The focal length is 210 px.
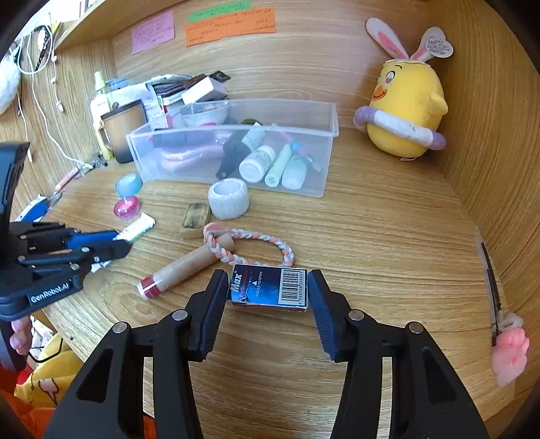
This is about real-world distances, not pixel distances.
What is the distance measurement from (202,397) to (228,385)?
0.018 metres

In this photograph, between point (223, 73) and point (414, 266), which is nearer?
point (414, 266)

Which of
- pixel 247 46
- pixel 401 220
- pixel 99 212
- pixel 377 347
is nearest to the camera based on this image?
pixel 377 347

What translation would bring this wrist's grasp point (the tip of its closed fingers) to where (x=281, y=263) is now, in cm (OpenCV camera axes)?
(1.1, -0.7, 2.8)

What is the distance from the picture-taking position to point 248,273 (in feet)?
0.416

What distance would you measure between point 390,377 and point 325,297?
77 millimetres

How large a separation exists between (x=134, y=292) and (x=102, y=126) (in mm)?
404

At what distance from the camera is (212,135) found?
0.631ft

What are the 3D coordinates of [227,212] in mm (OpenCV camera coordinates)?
(-36, -11, 190)

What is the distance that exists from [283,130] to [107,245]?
18.7 centimetres

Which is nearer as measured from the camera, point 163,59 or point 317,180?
point 317,180

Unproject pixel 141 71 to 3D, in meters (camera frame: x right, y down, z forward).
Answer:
(-0.337, -0.411, 0.371)

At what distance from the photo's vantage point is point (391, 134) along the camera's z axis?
23.7cm

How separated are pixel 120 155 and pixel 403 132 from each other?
478mm

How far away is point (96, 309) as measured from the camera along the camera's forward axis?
123 mm

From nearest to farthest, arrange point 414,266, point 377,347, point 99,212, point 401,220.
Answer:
point 377,347, point 414,266, point 401,220, point 99,212

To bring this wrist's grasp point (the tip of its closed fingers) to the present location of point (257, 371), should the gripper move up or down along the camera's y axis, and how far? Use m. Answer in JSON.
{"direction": "down", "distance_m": 0.049}

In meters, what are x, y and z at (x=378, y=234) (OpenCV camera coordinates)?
(0.104, 0.009, 0.172)

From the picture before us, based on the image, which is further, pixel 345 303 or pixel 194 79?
pixel 194 79

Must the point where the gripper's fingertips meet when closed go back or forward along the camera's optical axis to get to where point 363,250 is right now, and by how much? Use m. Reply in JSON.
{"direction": "forward", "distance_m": 0.031}

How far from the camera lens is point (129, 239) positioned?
0.580 ft

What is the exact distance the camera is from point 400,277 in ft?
0.449

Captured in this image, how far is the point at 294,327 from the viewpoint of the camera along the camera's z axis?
0.391 ft

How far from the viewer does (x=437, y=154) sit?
0.272 m

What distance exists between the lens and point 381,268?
0.146m

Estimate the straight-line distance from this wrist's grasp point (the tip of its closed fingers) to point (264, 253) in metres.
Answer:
0.039
